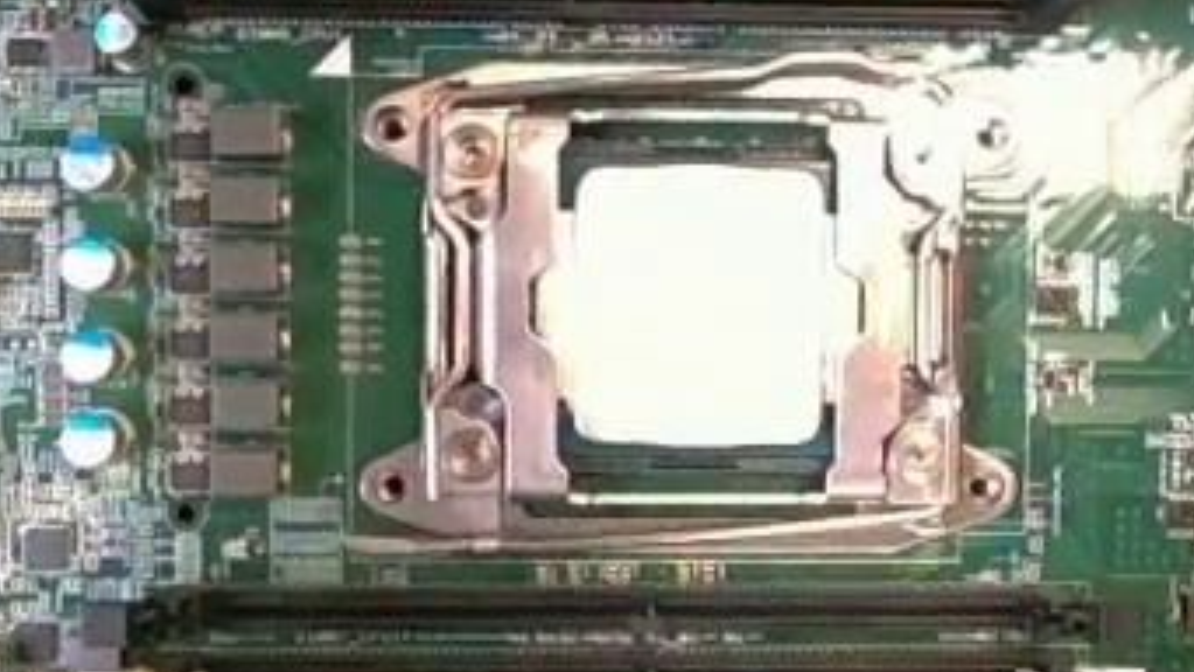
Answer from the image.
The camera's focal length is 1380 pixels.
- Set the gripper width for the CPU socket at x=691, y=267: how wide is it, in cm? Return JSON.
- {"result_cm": 8.3}
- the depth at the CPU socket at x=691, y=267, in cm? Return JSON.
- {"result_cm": 20.9}
